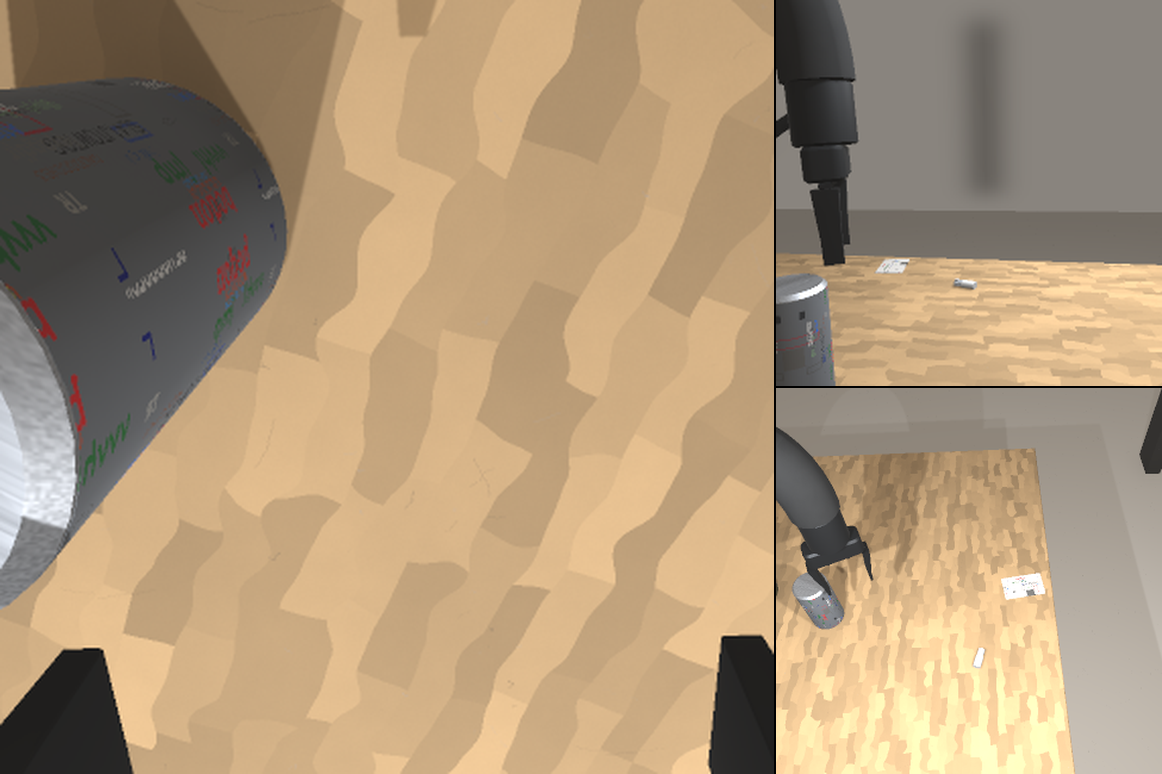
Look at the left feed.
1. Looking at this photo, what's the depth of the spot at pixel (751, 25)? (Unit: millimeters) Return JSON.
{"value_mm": 177}
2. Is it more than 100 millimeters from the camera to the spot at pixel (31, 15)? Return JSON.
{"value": true}
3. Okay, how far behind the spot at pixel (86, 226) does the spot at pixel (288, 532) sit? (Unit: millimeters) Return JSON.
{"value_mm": 131}
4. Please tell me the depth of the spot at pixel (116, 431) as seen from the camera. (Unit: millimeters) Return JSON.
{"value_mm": 113}
